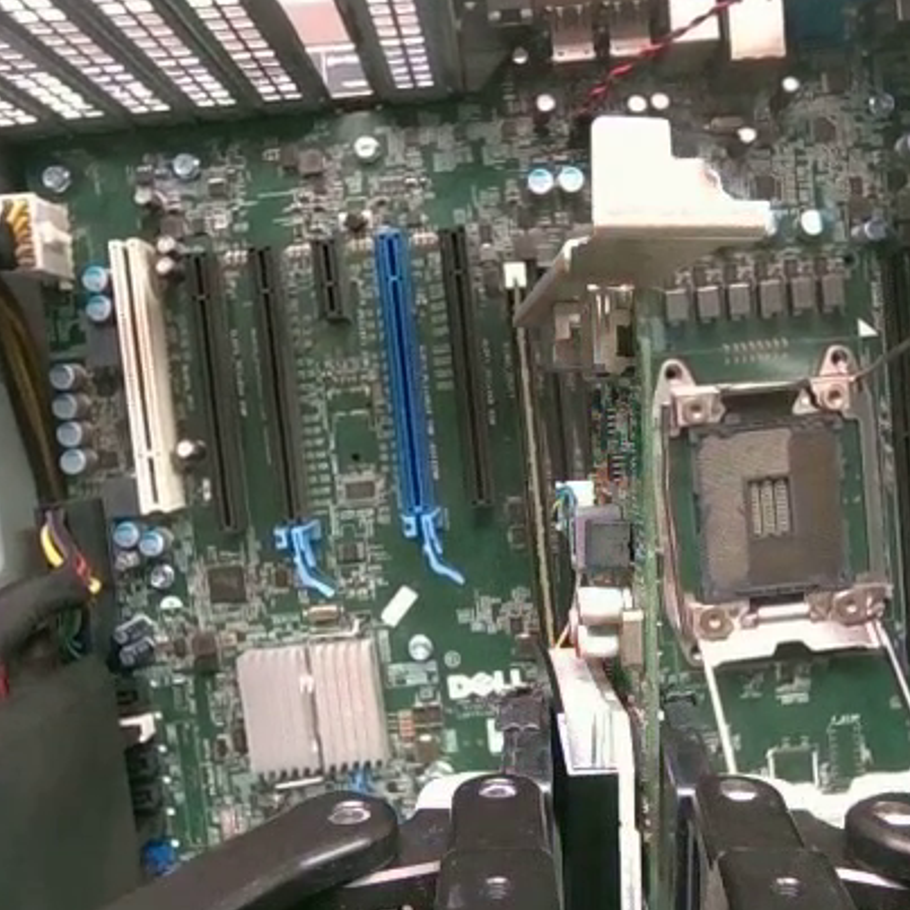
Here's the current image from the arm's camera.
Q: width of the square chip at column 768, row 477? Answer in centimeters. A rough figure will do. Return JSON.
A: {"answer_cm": 5}
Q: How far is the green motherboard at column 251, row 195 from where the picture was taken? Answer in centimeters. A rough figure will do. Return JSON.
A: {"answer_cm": 29}
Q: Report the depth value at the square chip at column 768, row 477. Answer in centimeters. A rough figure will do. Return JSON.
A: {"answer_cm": 30}
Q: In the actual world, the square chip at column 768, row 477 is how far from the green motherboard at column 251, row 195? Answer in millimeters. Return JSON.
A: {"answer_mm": 193}
